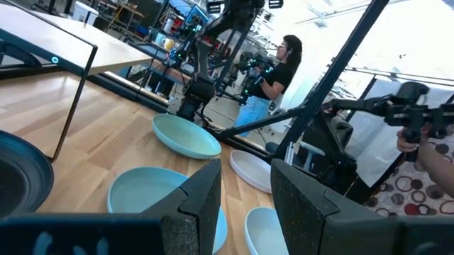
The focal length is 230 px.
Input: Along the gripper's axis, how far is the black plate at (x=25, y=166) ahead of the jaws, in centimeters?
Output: Approximately 15.1 centimeters.
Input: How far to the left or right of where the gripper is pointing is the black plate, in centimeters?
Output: Left by 26.2 centimeters.
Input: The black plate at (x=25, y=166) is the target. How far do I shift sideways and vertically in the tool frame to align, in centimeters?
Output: Left by 26.2 centimeters, down by 8.4 centimeters.
